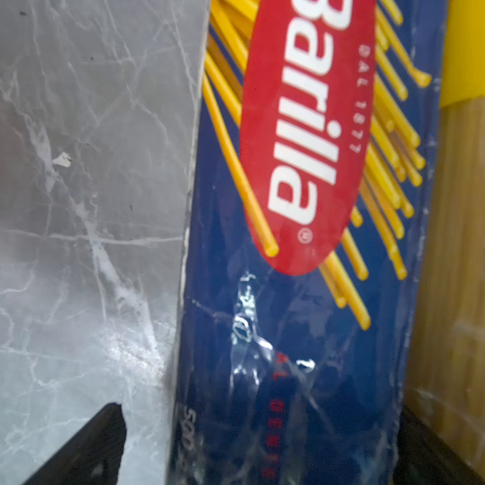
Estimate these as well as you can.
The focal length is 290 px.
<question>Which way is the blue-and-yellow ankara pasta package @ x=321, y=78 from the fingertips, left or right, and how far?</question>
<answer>Right by 1.5 cm.</answer>
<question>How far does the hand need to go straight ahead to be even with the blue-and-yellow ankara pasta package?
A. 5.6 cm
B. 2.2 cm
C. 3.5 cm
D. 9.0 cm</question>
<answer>B.</answer>
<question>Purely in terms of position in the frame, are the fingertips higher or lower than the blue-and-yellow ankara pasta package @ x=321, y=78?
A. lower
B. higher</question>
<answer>A.</answer>
